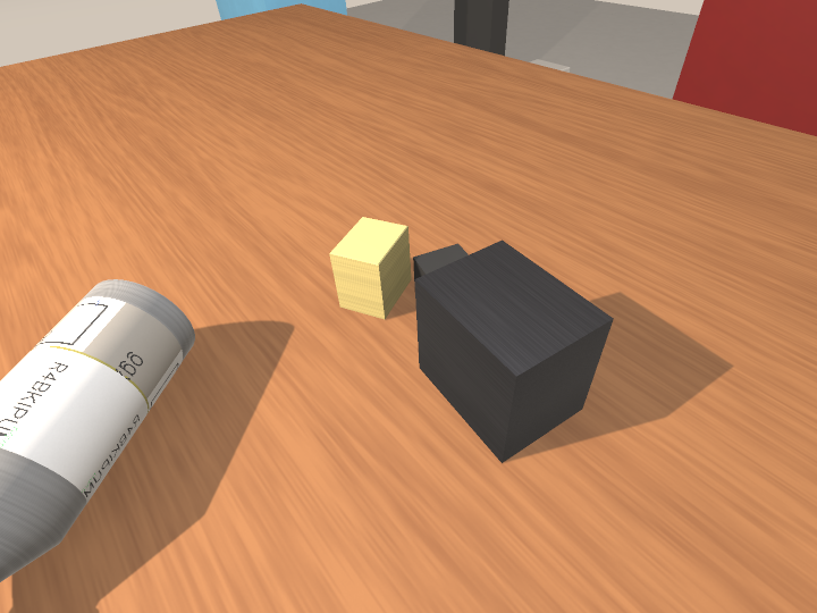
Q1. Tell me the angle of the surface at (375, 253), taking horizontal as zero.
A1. 0°

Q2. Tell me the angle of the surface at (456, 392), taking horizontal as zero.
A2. 90°

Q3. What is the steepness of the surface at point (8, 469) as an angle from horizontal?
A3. 40°

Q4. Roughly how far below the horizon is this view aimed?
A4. 43°

